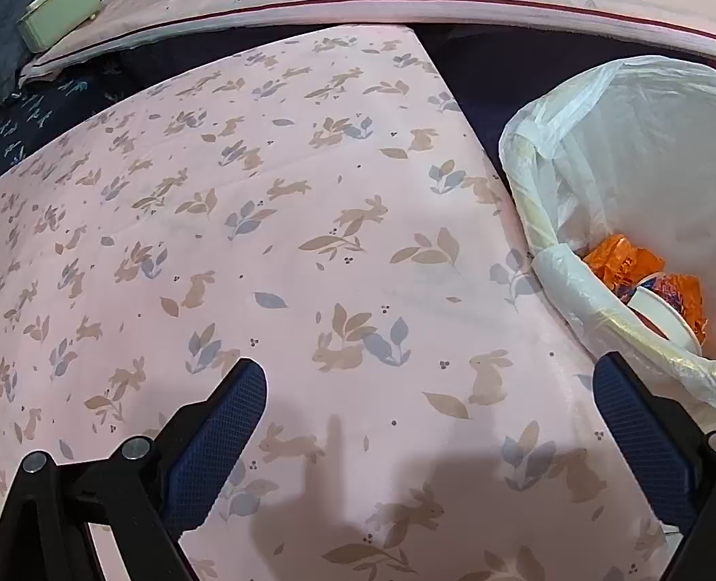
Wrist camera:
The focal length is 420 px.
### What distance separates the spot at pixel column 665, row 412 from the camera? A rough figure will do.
7 cm

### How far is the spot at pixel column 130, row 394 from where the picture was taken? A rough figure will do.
20 cm

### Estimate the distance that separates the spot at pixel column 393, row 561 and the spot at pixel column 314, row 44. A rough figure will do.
42 cm

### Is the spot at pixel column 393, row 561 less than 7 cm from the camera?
nope

